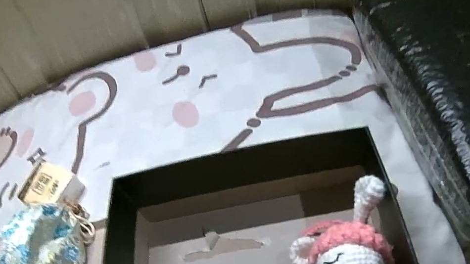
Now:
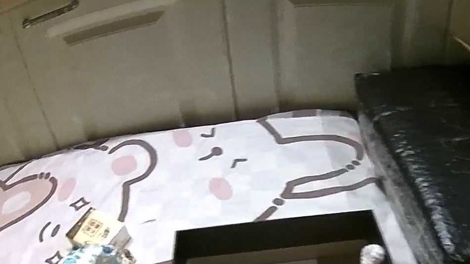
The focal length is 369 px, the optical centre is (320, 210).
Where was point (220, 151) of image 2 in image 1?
[187, 70]
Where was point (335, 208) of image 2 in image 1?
[323, 126]
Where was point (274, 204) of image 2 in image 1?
[249, 127]
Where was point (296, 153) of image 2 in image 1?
[277, 61]
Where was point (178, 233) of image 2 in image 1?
[115, 181]
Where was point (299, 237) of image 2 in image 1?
[272, 169]
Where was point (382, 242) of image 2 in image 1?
[382, 171]
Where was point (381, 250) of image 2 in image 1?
[379, 184]
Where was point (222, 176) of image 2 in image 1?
[188, 99]
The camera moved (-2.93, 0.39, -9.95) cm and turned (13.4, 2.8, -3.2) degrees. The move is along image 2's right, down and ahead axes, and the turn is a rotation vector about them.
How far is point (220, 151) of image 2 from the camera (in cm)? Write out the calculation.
In image 1: (187, 70)
Lens distortion: too large to triangulate
Depth by eye: about 53.4 cm
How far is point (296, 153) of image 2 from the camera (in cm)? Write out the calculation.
In image 1: (277, 61)
Lens distortion: too large to triangulate
Depth by eye: about 53.5 cm
